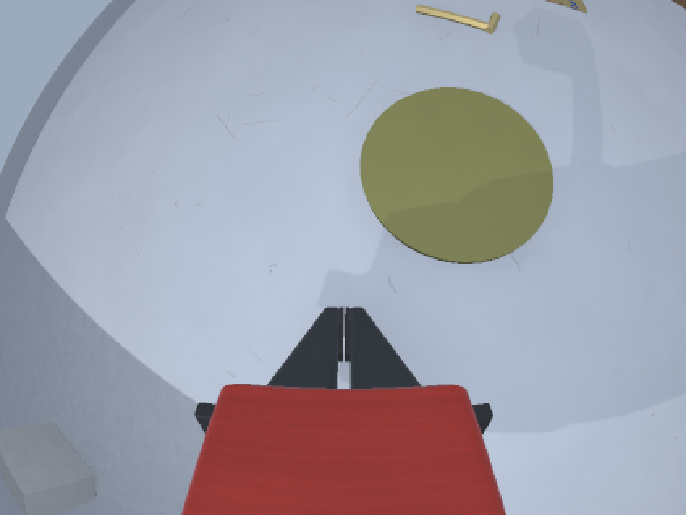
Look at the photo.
Checking: how far is the spot at pixel (118,353) from my camera right now?
1041 mm
How far is it from the coaster at (457,175) over to the hex key at (461,20)?
126 mm
Looking at this photo, would you say the hex key at (461,20) is nearer to the camera than the coaster at (457,175)? Return a boolean.
false
Estimate how far from the lens the spot at pixel (157,119) is.
198 mm
Is the spot at pixel (125,502) more remote from the camera than the spot at pixel (405,263)? Return a boolean.
true
How far is the spot at pixel (405,263) to the spot at pixel (157,119)?
212 mm
